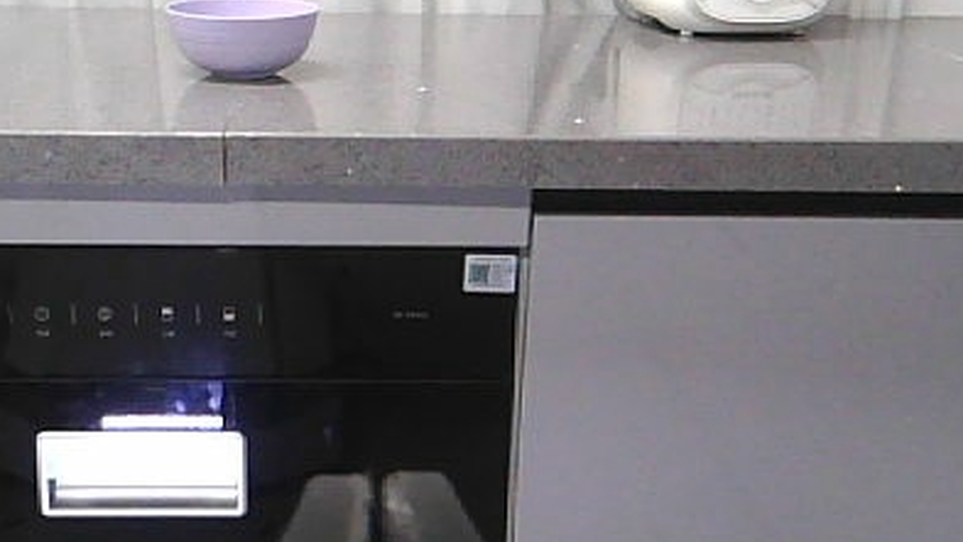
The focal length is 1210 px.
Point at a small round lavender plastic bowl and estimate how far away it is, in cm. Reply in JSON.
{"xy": [231, 35], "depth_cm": 100.2}
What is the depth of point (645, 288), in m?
0.92
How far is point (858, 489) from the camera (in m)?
0.98
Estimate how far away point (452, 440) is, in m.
0.96
